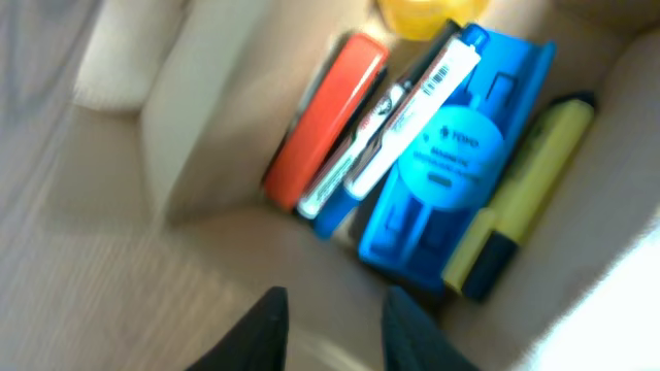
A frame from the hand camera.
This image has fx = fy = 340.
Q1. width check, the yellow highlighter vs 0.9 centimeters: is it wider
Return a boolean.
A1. true

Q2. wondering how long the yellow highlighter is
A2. ~11.1 centimeters

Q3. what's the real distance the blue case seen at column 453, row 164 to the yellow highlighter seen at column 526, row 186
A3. ~3.5 centimeters

